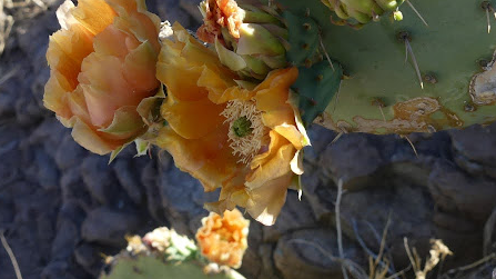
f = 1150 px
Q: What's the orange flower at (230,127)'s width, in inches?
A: 3.3
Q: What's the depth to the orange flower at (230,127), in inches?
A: 19.5
